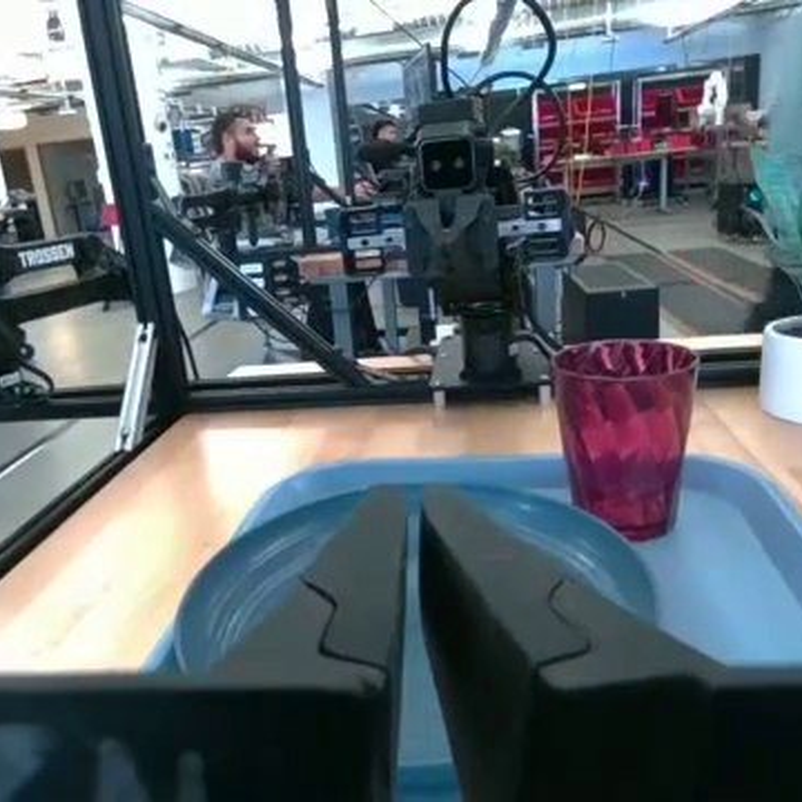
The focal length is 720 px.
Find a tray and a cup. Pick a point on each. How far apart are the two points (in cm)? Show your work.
Tray: pixel (740, 582), depth ≈ 40.3 cm
Cup: pixel (598, 379), depth ≈ 43.0 cm
Difference across the image ≈ 13.6 cm
Depth difference = 43.0 − 40.3 = 2.7 cm
Straight-line distance = √(difference across the image² + depth difference²) = √(13.6² + 2.7²) = 13.9 cm
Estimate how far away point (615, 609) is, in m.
0.07
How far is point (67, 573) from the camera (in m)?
0.50
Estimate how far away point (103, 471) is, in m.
0.67
